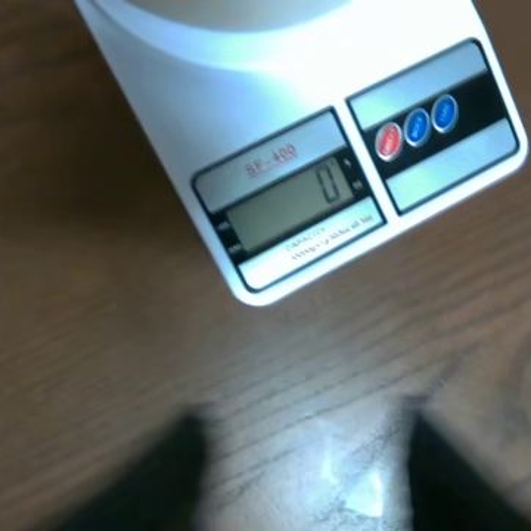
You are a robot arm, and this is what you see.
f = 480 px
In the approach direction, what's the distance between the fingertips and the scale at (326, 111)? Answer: 140 millimeters in the pointing direction.
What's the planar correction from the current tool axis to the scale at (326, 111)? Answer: Go 8 millimeters right and 42 millimeters up.
